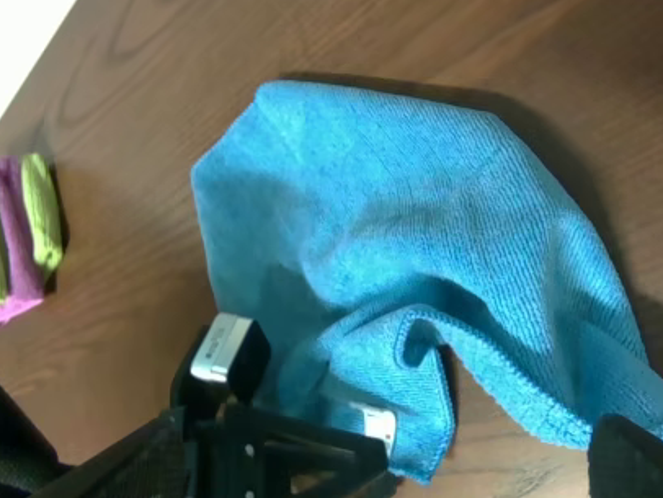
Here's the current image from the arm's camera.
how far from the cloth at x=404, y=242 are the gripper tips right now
5.8 inches

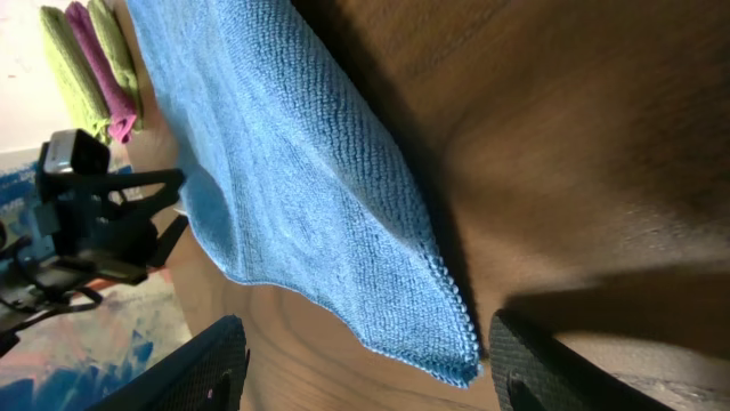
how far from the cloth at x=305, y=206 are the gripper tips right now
2.6 inches

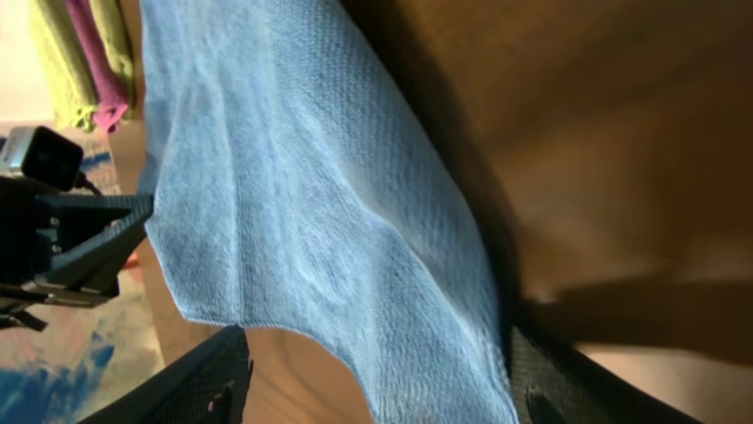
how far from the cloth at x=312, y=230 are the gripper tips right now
2.5 inches

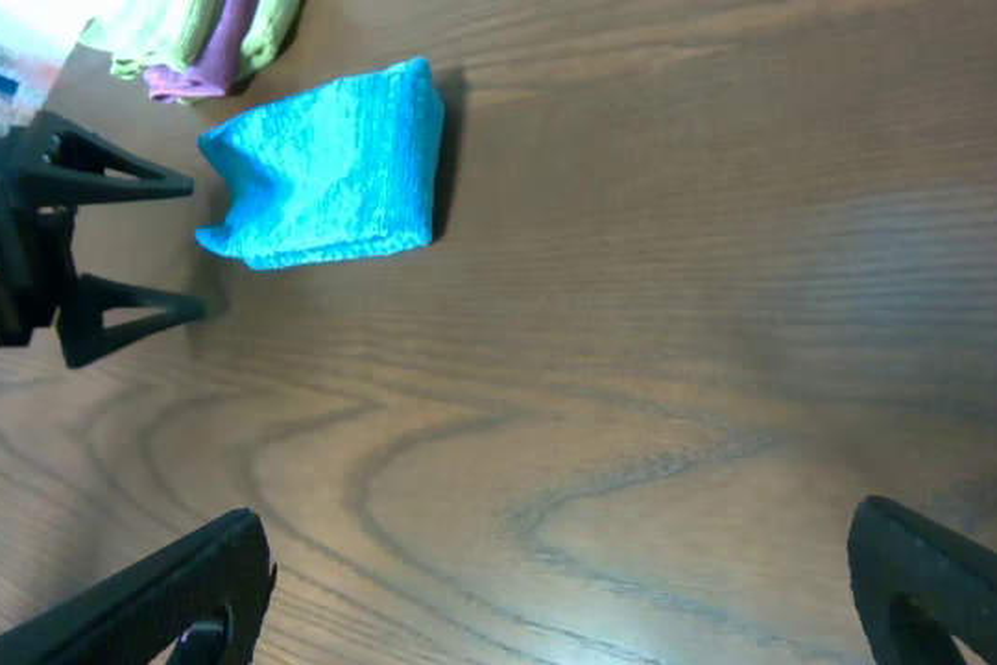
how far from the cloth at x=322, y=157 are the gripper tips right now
12.1 inches

